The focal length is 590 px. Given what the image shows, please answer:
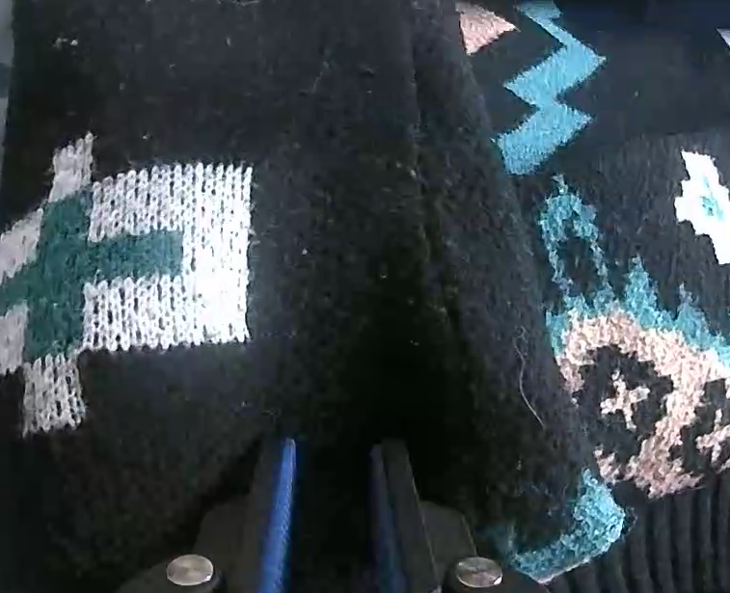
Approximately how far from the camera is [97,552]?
0.334 feet

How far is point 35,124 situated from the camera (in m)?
0.126

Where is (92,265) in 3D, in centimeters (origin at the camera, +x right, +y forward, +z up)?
(-5.7, 11.5, 0.7)

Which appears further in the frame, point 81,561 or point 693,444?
point 693,444

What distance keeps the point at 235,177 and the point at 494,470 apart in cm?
8.2

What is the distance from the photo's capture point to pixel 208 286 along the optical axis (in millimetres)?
119

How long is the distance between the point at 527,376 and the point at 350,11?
0.333 feet

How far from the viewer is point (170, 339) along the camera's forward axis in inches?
4.52

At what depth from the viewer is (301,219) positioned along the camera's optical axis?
0.421 ft

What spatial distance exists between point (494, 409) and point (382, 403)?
0.93 inches

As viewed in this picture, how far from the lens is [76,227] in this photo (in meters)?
0.118

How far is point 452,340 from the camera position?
4.73 inches

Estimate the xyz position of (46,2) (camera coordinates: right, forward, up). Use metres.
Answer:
(-0.087, 0.132, 0.082)

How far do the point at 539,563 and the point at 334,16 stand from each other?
0.140m

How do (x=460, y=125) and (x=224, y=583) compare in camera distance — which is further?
(x=460, y=125)

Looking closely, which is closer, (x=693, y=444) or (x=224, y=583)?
(x=224, y=583)

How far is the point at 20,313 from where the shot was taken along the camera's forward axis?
114 mm

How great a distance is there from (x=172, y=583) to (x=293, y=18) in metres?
0.133

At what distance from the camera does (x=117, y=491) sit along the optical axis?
106 millimetres

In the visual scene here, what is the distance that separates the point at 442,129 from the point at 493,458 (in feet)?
0.246

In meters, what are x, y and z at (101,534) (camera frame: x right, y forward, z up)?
(-0.052, 0.103, -0.048)
